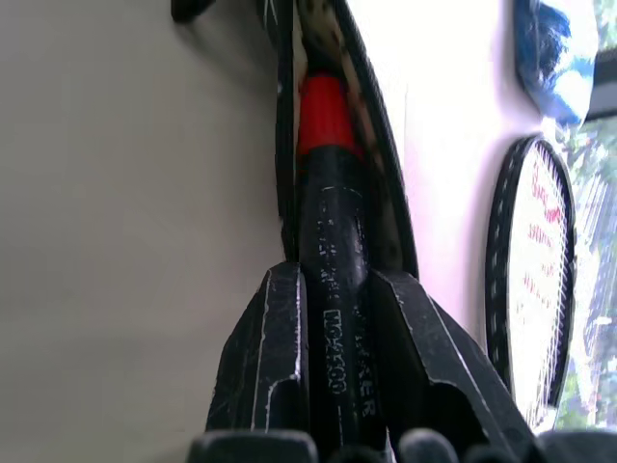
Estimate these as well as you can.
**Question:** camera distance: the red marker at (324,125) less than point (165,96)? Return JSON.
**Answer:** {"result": true}

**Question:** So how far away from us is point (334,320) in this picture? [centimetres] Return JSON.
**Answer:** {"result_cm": 7.8}

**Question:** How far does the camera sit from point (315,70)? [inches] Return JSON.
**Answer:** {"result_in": 4.5}

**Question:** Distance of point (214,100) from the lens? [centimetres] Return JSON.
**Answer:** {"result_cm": 16.3}

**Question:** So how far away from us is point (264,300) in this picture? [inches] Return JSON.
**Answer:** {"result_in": 2.9}

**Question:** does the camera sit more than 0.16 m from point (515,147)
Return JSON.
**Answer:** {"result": true}

